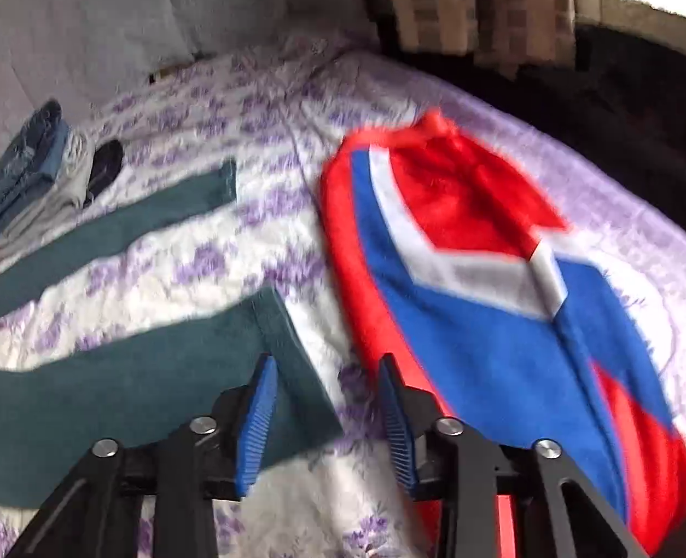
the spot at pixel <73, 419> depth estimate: 6 inches
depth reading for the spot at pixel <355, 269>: 7 inches
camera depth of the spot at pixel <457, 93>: 15 inches
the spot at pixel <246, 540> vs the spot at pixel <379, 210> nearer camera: The spot at pixel <246, 540>
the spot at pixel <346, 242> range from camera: 8 inches
